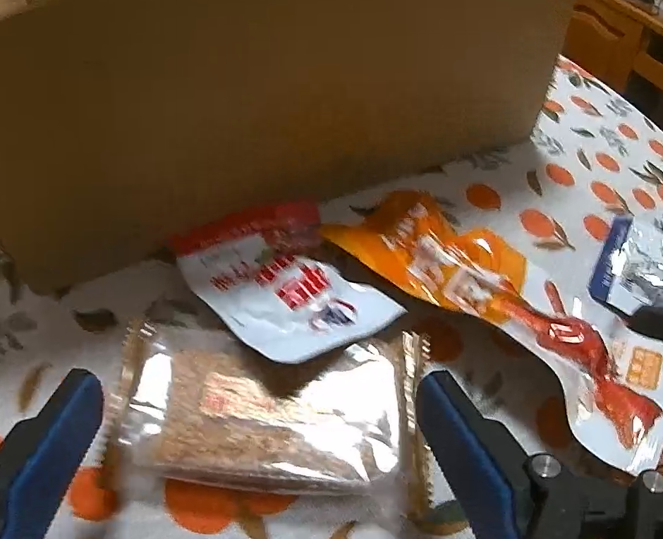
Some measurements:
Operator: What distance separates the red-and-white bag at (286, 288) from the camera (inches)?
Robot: 6.0
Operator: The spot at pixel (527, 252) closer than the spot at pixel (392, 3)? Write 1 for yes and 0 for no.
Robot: 0
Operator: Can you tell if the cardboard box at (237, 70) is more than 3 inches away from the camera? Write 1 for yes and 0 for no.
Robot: 1
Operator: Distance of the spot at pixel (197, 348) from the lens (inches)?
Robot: 5.3
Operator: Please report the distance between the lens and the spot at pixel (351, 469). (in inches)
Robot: 4.6
